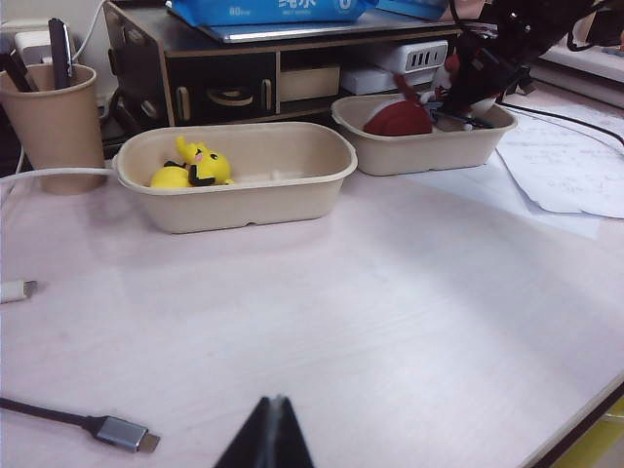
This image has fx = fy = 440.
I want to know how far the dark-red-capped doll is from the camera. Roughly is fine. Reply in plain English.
About 409 mm.
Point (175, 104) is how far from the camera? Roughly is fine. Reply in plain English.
I'd say 375 mm.
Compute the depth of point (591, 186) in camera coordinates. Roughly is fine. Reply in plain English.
I'd estimate 446 mm.
